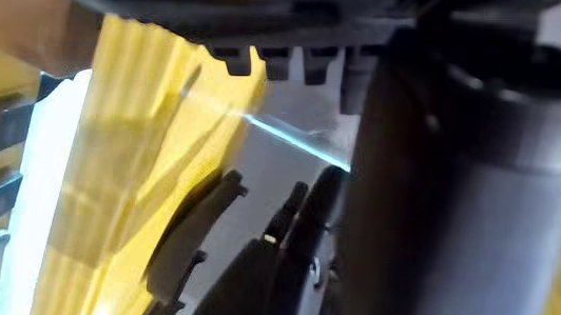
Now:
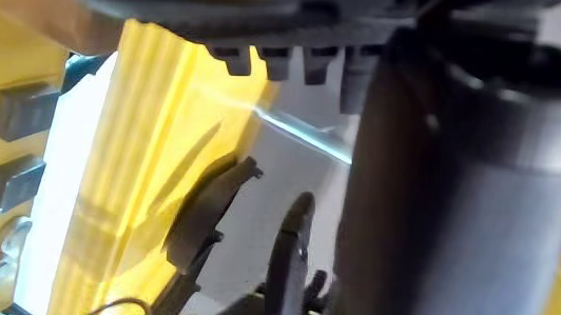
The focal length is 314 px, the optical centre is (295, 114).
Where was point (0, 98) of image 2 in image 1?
out of view
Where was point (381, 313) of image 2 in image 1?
on the gripper
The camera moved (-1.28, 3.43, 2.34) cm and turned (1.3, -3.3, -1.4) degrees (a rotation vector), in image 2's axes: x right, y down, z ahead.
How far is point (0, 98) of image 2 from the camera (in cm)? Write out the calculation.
Match in image 1: out of view, so can't triangulate
Estimated depth: about 74.7 cm
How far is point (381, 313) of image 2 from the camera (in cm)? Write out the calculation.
Match in image 1: it moves with the camera, so can't triangulate
Estimated depth: about 5.5 cm
